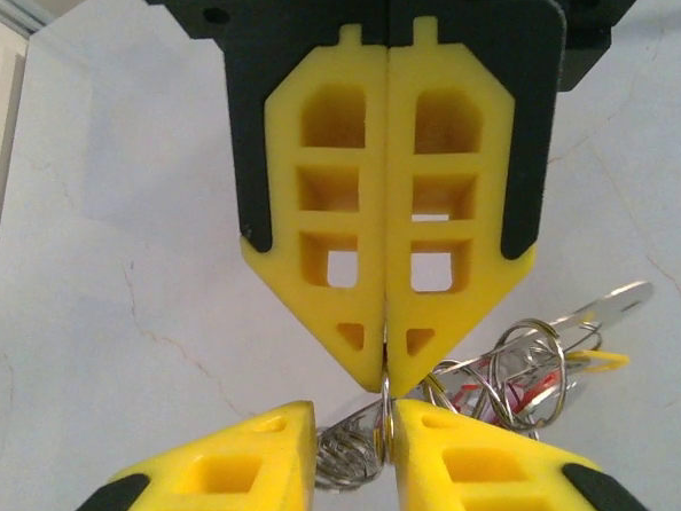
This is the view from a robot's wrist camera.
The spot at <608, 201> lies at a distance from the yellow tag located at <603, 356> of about 8.9 centimetres.
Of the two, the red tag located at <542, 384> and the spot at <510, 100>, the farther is the red tag located at <542, 384>.
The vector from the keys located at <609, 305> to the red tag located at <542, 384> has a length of 5.6 centimetres.
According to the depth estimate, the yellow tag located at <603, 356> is 23.3 centimetres from the camera.
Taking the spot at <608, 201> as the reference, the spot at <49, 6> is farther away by 41.5 centimetres.
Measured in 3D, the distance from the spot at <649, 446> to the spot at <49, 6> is 87.4 centimetres.
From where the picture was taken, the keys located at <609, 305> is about 24.1 centimetres away.
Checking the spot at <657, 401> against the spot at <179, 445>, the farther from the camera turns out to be the spot at <179, 445>.
